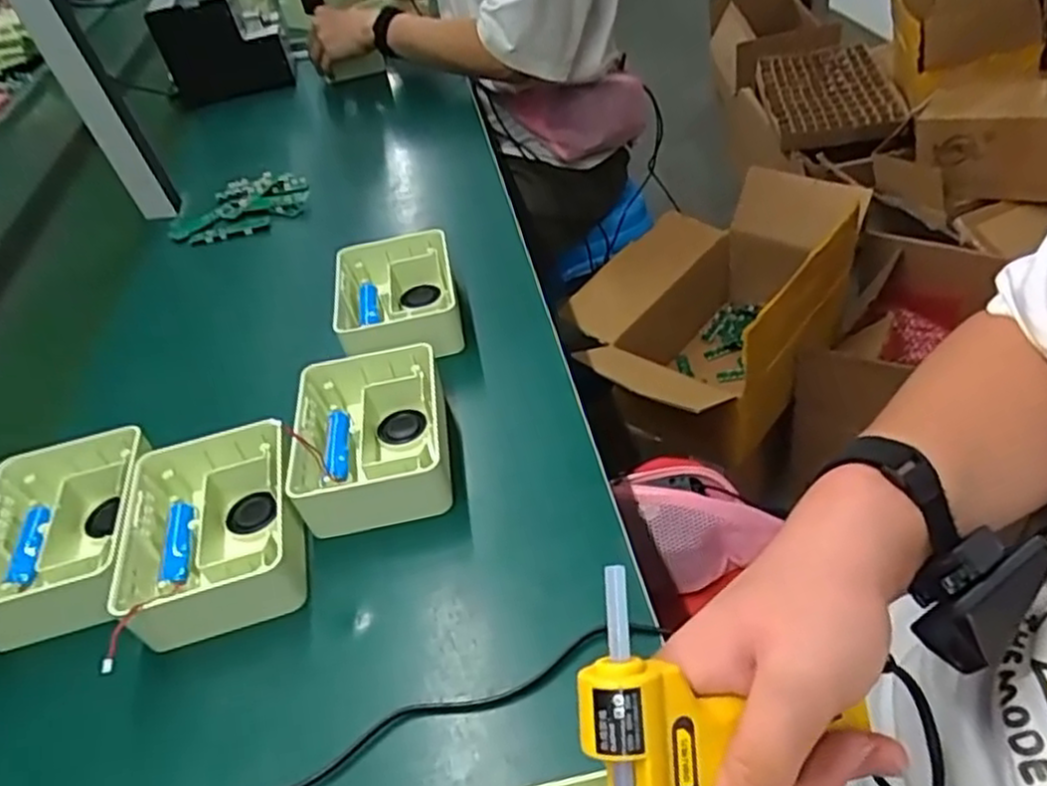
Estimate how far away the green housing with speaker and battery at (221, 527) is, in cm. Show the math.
Edges: (207, 436), (207, 639)
Actual size ~ 13.9 cm
Apparent size = 639 - 436 = 203 px
Focal length ~ 730 px
Distance from the camera = focal length * actual size / apparent size = 730 * 13.9 / 203 = 50.0 cm
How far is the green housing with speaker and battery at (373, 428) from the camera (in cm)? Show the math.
Edges: (368, 352), (368, 530)
Actual size ~ 13.2 cm
Apparent size = 530 - 352 = 178 px
Distance from the camera = focal length * actual size / apparent size = 730 * 13.2 / 178 = 54.1 cm
